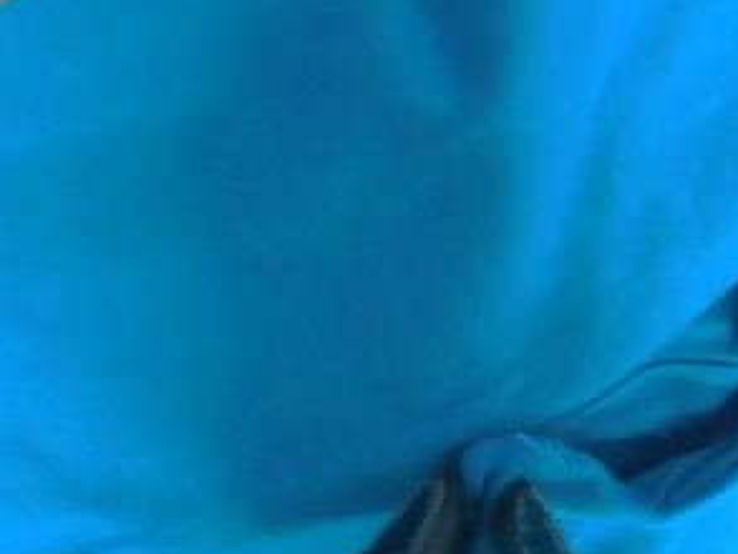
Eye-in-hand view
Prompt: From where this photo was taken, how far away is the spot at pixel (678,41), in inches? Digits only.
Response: 4.9

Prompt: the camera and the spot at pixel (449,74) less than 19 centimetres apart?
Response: yes

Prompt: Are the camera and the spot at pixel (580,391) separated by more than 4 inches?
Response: yes

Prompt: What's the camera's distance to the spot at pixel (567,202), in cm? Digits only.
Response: 13.1

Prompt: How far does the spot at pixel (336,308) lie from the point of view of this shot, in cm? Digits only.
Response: 13.2

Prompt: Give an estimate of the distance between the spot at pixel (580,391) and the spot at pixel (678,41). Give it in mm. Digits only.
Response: 53

